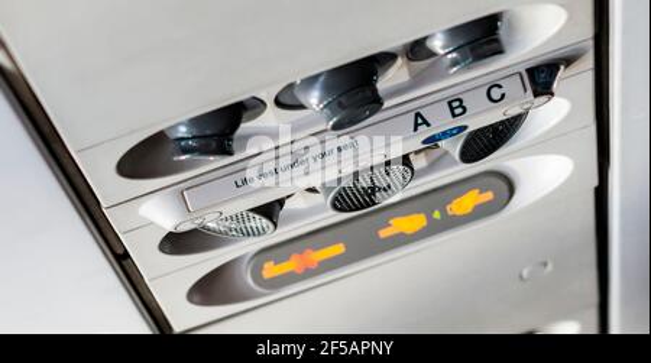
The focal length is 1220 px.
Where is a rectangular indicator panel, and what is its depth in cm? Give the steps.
Position in the image: (381, 230)
Edge pixels: (250, 276), (511, 187)
Size in the image = sqrt((511 - 250)^2 + (276 - 187)^2) = 276 px
Physical size ≈ 12.7 cm
Distance = focal length * physical size / size in the image = 1220 * 12.7 / 276 = 56.1 cm
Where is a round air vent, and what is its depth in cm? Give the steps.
Position in the image: (340, 91)
Edge pixels: (278, 106), (397, 58)
Size in the image = sqrt((397 - 278)^2 + (106 - 58)^2) = 128 px
Physical size ≈ 5.1 cm
Distance = focal length * physical size / size in the image = 1220 * 5.1 / 128 = 48.6 cm
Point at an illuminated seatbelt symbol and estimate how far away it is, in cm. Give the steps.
Position in the image: (301, 261)
Edge pixels: (262, 274), (345, 248)
Size in the image = sqrt((345 - 262)^2 + (274 - 248)^2) = 87 px
Physical size ≈ 4.0 cm
Distance = focal length * physical size / size in the image = 1220 * 4.0 / 87 = 56.1 cm
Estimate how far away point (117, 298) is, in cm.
53.7
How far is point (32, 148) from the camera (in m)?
0.472
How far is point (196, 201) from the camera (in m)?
0.502
